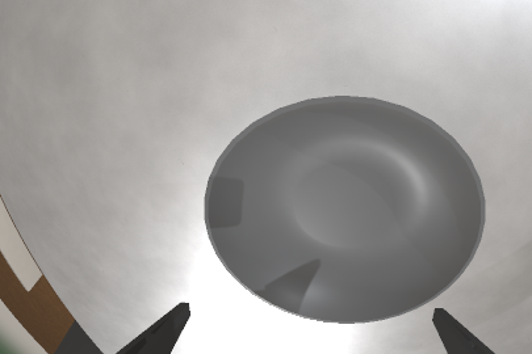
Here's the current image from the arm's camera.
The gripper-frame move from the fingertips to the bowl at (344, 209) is 2 cm to the right, 1 cm up and 11 cm forward.
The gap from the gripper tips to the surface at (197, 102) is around 15 cm.
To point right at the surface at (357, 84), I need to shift 3 cm to the right and 10 cm up.
